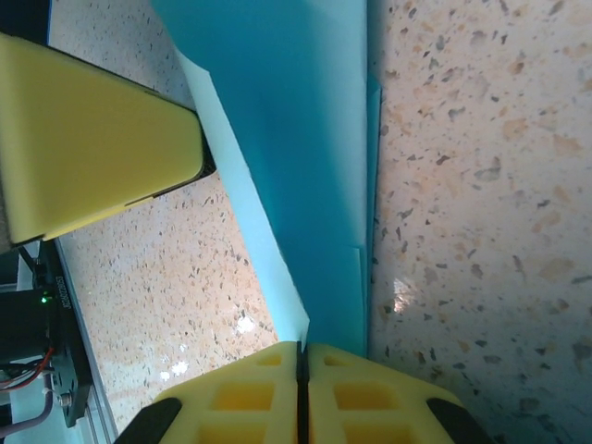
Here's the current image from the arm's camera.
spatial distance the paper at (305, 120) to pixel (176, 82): 10 cm
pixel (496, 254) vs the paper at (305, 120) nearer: Pixel (496, 254)
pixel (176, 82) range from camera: 17 cm
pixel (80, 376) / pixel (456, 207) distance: 32 cm
